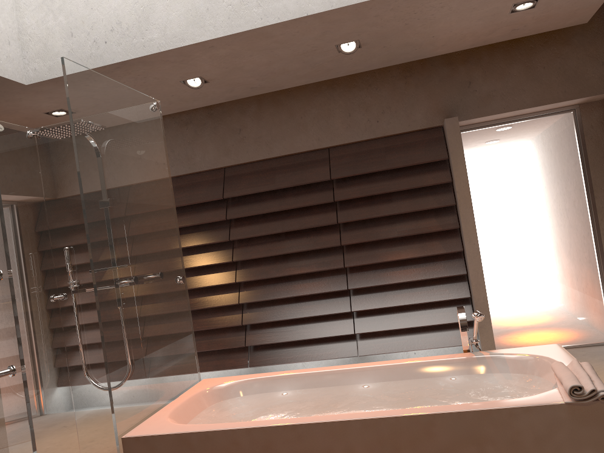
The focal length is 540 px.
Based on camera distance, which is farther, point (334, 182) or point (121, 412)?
point (334, 182)

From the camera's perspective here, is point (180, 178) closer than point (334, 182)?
No

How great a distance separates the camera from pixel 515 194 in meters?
4.59

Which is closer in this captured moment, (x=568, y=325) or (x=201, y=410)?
(x=201, y=410)

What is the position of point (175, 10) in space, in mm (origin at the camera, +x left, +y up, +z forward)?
(769, 1308, 3267)

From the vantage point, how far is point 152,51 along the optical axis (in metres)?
3.30

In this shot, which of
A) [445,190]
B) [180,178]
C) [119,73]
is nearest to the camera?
[119,73]

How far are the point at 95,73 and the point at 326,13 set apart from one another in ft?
4.35

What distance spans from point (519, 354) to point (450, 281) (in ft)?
5.76

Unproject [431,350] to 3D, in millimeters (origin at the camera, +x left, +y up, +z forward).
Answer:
(-1100, -1051, 4574)

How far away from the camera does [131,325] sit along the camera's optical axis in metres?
2.59

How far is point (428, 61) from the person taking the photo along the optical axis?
4.46m

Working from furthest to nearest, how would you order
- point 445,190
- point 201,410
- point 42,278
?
1. point 445,190
2. point 42,278
3. point 201,410

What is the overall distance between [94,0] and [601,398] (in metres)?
3.45

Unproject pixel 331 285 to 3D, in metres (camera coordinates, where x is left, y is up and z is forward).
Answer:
(-0.25, -0.51, 4.61)

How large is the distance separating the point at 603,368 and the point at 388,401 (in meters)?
2.20

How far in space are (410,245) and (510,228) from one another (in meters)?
0.90

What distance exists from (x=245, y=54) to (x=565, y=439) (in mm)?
2821

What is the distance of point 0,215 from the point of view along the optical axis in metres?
2.04

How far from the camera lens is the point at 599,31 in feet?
13.7

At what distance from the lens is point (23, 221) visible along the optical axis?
10.6ft

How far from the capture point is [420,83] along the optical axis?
14.7ft

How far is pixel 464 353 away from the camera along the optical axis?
289cm
